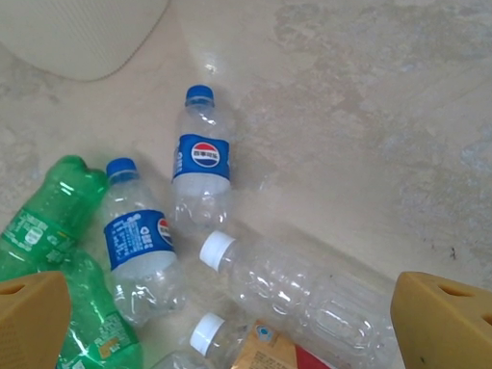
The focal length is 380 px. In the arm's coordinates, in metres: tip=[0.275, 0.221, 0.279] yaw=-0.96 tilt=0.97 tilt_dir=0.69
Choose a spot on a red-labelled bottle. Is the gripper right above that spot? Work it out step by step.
Red-labelled bottle: pixel (272, 367)
Spot straight below the gripper: (265, 336)
Error right in the picture ≈ 0.004 m
Error up in the picture ≈ -0.020 m
Picture right, in the arm's axes = (cos(yaw), sin(yaw)) = (cos(-0.96), sin(-0.96)) = (0.574, -0.819)
Picture up, in the arm's axes = (-sin(yaw), cos(yaw)) = (0.819, 0.574)
Move = error right × picture right + error up × picture up = 0.004 × (0.574, -0.819) + (-0.020) × (0.819, 0.574) = (-0.014, -0.015) m
Goal = tip + move = (0.275, 0.221) + (-0.014, -0.015) = (0.261, 0.206) m
Length of the move = √((-0.014)² + (-0.015)²) = 0.021 m
Lined up (within 0.02 m)? 0.021 ≥ 0.02, so no
